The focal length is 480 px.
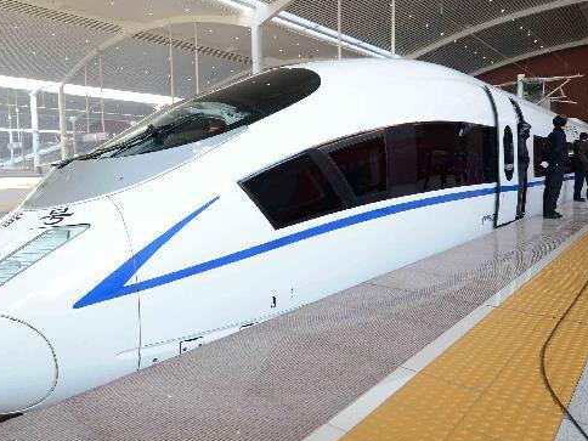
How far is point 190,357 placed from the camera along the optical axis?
239 centimetres

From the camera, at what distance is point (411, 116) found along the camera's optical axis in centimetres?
376

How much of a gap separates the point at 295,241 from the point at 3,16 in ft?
75.8

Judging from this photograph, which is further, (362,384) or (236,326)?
(236,326)

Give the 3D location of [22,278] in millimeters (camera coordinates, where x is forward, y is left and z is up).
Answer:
(2010, 1130, -241)

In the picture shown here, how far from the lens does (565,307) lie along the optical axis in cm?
297

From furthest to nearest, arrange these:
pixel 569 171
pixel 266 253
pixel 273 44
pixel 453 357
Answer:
pixel 273 44
pixel 569 171
pixel 266 253
pixel 453 357

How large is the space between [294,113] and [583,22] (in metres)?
28.3

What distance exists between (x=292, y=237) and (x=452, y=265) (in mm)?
1828

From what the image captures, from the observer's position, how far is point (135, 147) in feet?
9.26

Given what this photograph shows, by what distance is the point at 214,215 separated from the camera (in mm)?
2476

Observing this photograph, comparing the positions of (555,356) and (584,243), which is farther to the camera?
(584,243)

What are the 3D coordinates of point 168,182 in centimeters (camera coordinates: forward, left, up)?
(246, 65, 20)

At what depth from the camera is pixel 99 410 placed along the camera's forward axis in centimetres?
200

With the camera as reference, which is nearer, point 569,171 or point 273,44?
point 569,171

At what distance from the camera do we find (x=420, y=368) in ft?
7.12

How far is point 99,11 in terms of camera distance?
20443mm

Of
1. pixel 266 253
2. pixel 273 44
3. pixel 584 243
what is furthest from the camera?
pixel 273 44

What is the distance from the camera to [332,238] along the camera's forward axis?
3.04m

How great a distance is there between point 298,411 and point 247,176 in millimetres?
1288

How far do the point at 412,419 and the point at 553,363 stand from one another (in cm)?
88

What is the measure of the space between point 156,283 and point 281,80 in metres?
1.77

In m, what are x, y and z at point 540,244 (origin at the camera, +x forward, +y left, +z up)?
(4.91, -2.56, -0.25)
